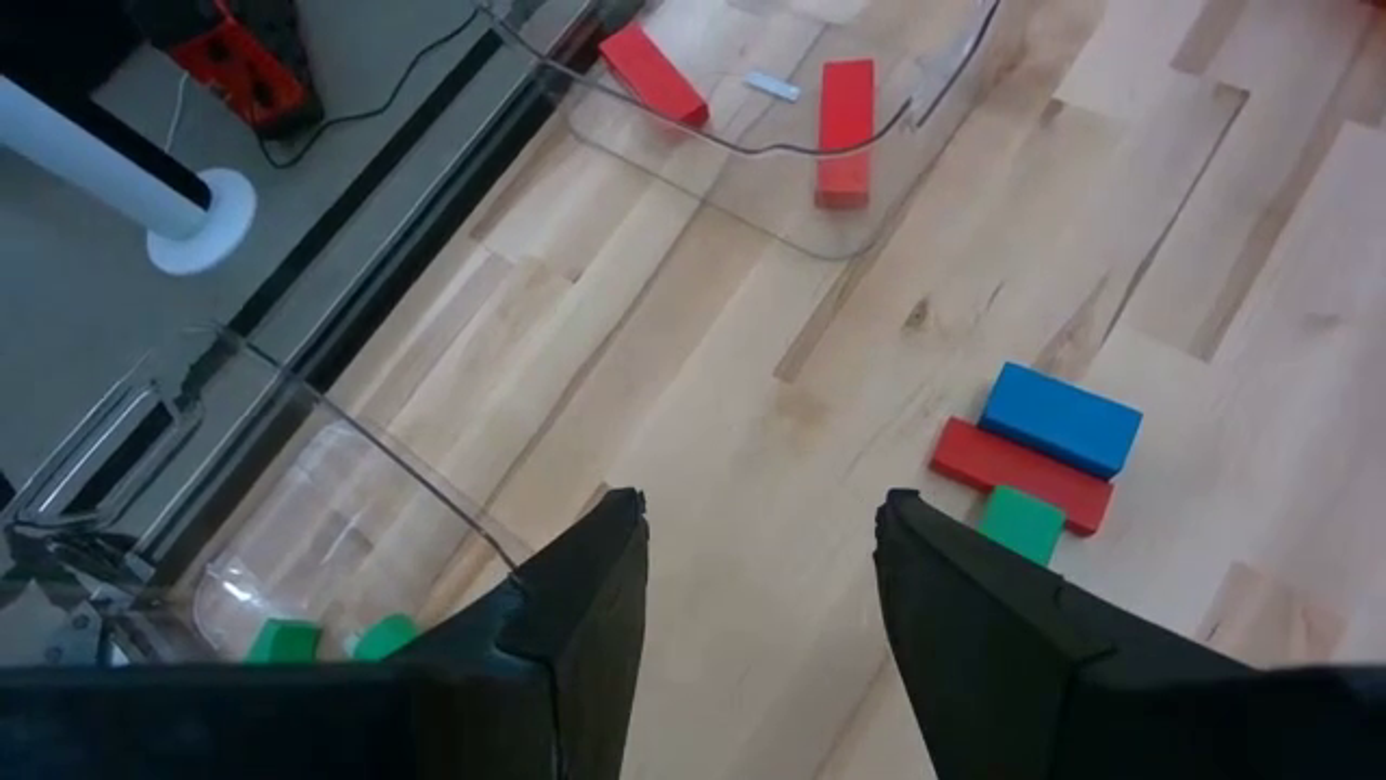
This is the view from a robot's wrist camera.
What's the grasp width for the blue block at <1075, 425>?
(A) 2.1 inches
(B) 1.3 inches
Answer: B
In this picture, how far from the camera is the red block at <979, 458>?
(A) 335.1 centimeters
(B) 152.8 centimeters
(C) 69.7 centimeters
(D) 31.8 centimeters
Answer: D
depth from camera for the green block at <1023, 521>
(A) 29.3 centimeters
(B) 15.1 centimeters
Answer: A
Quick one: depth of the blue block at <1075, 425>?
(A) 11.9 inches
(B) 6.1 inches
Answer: A
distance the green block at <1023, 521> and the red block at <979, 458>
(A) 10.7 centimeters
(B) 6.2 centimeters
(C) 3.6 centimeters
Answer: C
